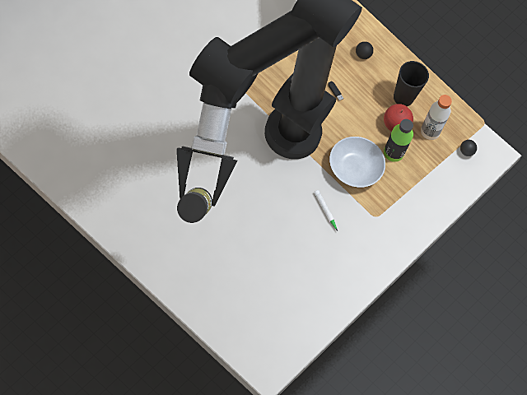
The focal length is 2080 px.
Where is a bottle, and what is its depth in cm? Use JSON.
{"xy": [194, 205], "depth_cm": 425.4}
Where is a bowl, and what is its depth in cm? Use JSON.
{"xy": [357, 161], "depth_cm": 484.1}
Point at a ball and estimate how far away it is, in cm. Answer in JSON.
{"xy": [364, 50], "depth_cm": 493.5}
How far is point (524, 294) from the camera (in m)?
5.454
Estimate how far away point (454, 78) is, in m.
5.712
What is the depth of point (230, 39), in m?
4.936
